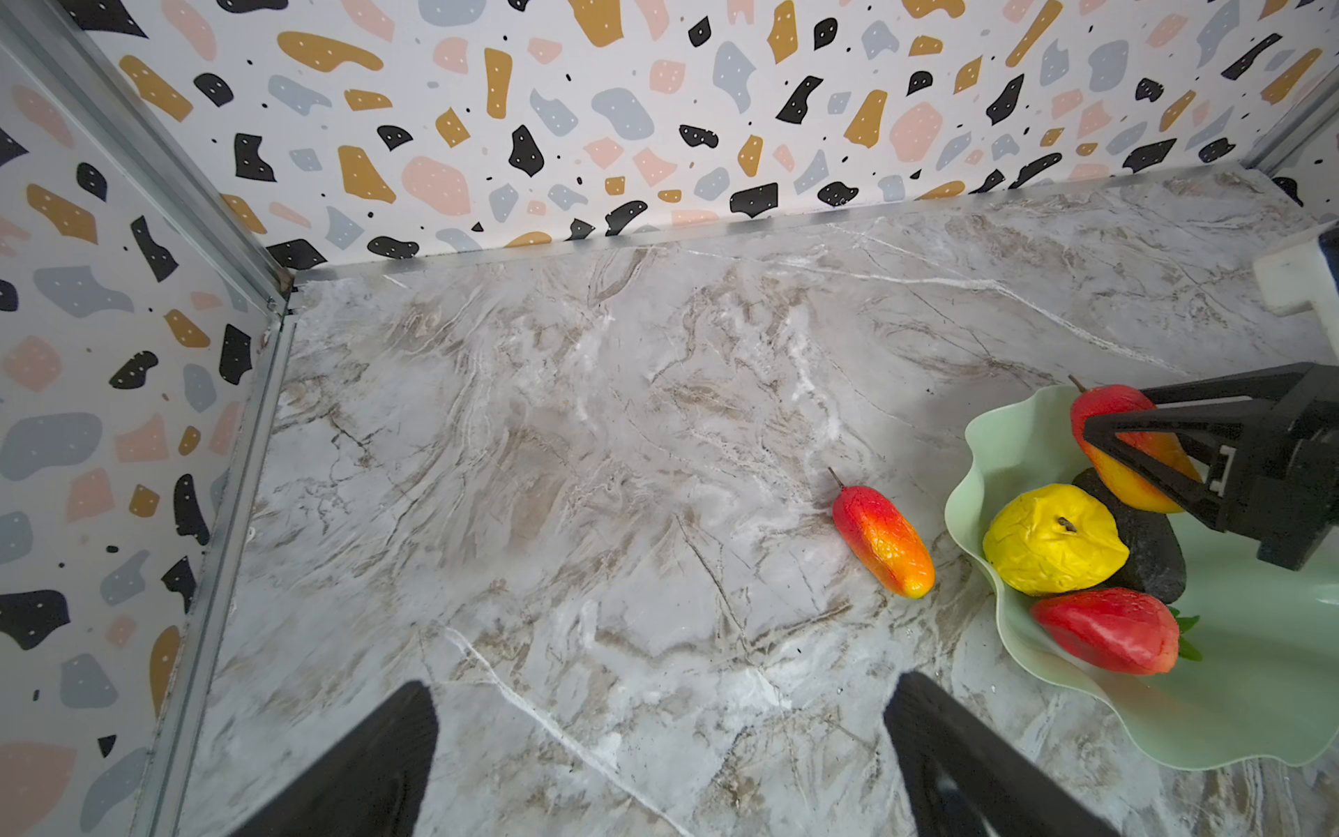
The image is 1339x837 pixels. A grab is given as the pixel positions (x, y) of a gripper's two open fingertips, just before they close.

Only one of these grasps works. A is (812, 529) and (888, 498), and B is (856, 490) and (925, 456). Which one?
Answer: A

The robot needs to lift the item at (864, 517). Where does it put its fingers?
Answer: [[806, 538], [890, 489]]

